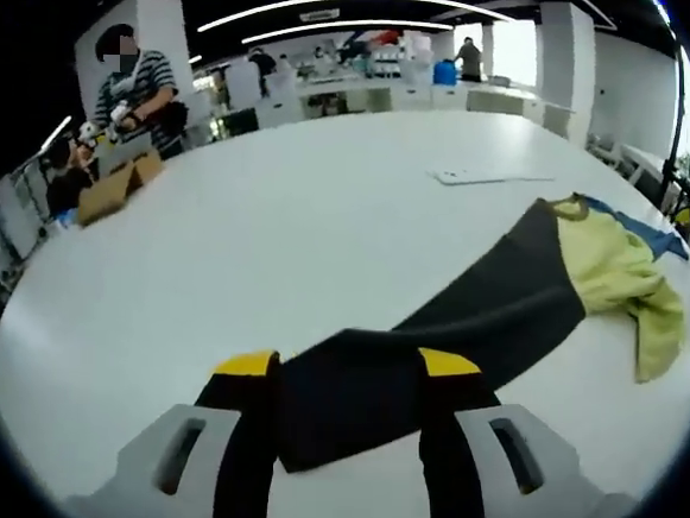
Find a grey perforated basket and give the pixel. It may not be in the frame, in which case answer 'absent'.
absent

